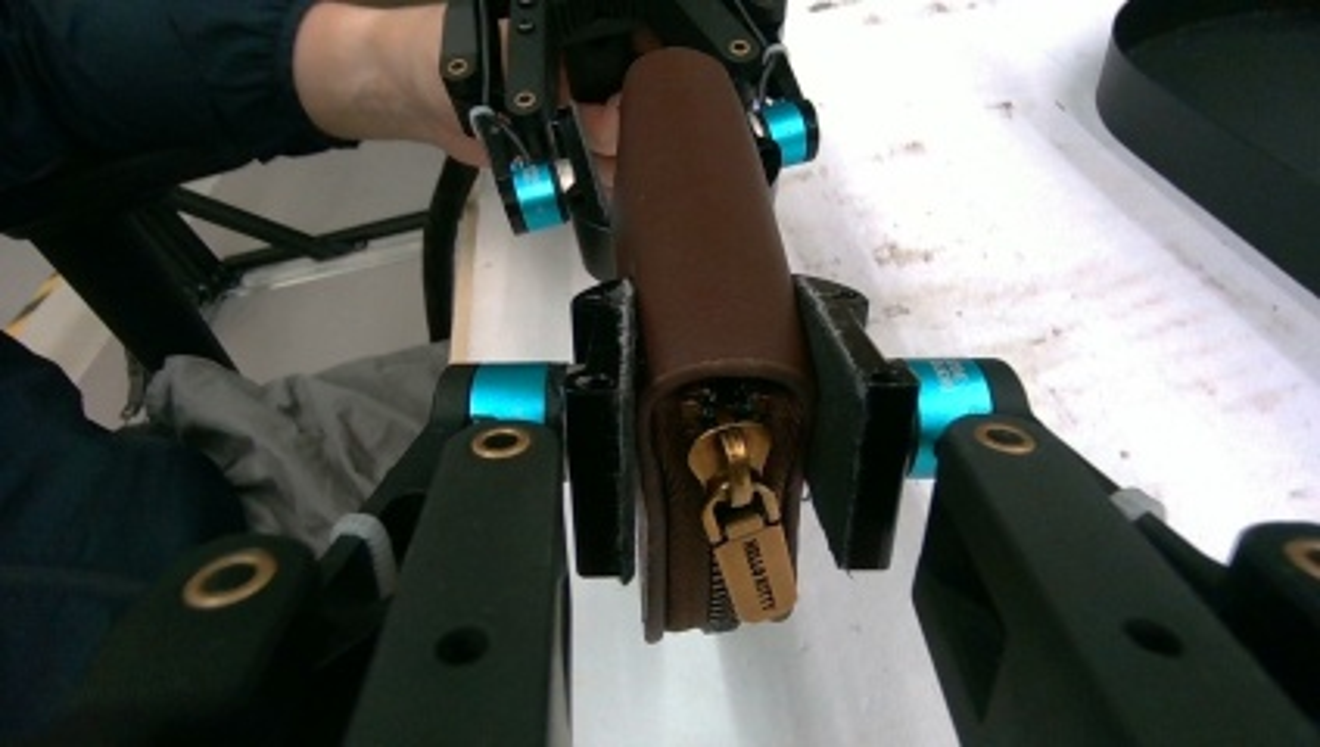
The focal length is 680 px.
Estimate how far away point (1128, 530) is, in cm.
6.1
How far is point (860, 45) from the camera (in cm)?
38.2
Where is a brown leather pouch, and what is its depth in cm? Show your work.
Position in the image: (726, 365)
Edge pixels: (642, 346), (801, 334)
Size in pixels = √((801 − 642)² + (346 − 334)²) = 159 px
True size ≈ 2.3 cm
Distance from the camera = focal length × true size ÷ size in pixels = 680 × 2.3 ÷ 159 = 9.8 cm
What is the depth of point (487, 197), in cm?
35.6
